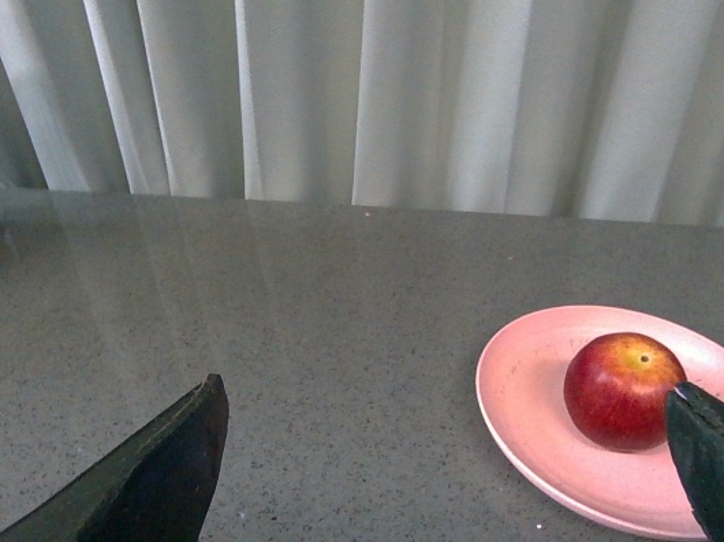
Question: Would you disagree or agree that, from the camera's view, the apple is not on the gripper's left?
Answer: agree

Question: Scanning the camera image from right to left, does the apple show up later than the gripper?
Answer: no

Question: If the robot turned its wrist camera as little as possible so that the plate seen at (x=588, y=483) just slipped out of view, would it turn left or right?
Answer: left

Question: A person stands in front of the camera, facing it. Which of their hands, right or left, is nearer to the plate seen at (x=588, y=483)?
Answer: left

